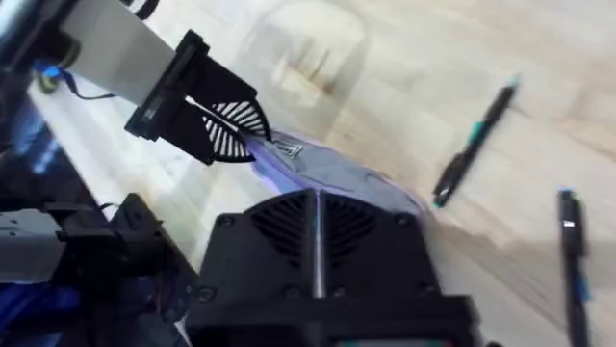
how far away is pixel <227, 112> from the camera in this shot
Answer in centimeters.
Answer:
34.8
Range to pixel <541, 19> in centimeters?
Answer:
33.3
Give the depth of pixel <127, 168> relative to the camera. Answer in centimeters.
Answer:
56.8
